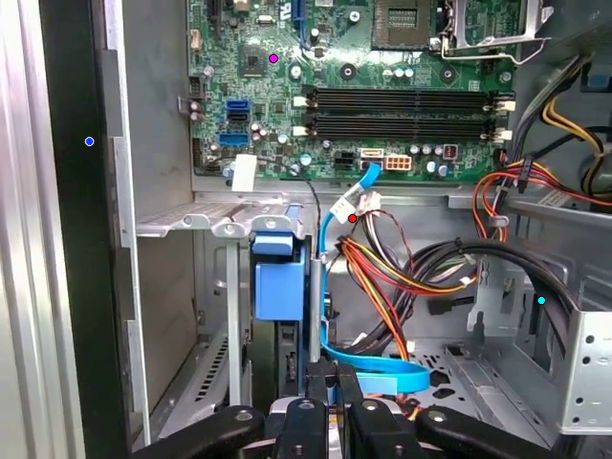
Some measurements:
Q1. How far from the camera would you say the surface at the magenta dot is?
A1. 28.2 centimeters

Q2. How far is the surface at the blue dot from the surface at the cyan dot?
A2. 24.7 centimeters

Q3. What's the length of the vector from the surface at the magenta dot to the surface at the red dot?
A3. 13.8 centimeters

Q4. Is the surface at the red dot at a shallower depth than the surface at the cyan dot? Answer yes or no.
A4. No

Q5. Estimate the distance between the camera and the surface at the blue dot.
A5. 14.3 centimeters

